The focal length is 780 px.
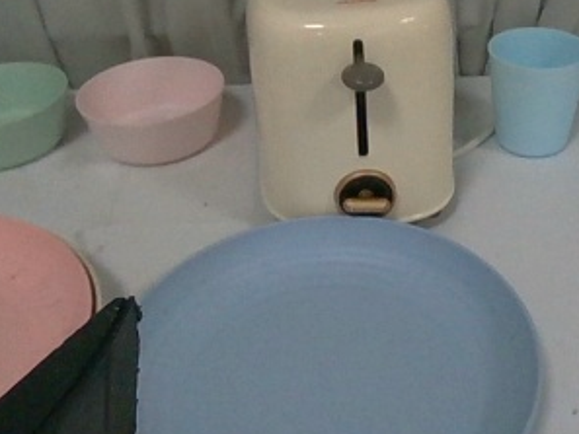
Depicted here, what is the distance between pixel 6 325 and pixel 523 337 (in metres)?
0.303

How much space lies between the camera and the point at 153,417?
0.423 metres

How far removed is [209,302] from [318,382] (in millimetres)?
89

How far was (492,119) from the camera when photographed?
2.133 ft

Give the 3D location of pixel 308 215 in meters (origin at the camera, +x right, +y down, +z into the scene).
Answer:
(0.014, -0.002, 0.521)

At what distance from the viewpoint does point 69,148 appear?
66.7 cm

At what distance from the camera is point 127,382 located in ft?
0.342

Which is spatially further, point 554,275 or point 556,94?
point 556,94

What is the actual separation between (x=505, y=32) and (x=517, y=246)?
0.634 feet

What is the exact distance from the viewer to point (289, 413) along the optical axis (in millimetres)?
419

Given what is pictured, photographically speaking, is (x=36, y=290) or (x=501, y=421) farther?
(x=36, y=290)

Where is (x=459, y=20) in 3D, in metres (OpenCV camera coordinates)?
(0.151, -0.175, 0.668)

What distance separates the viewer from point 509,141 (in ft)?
1.978

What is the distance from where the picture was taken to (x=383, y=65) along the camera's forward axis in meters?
0.454

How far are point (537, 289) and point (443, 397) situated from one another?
11.2 cm

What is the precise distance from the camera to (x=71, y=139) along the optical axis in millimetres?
682

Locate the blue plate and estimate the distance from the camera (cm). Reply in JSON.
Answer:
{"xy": [322, 372], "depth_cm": 43.9}

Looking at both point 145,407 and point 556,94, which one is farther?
point 556,94
